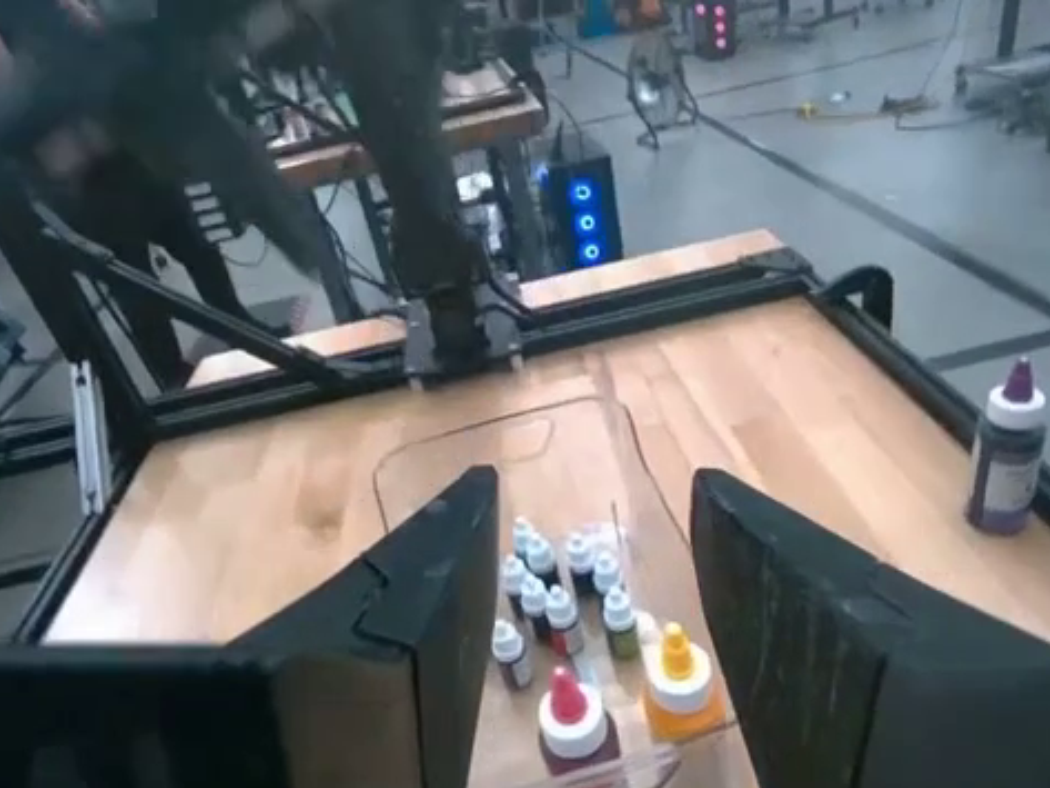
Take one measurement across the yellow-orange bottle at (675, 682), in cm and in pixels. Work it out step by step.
Actual span ≈ 4.1 cm
Opposite edges: (662, 643), (694, 735)
Span in pixels = sqrt((694 - 662)^2 + (735 - 643)^2) = 97 px
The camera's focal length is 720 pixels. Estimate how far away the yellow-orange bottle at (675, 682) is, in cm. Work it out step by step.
Depth = focal length * actual span / span in pixels = 720 * 4.1 / 97 = 30.4 cm
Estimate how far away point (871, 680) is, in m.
0.064
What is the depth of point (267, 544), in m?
0.593
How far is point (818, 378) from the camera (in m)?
0.640
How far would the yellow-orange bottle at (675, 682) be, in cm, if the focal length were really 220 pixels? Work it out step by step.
Depth = focal length * actual span / span in pixels = 220 * 4.1 / 97 = 9.3 cm
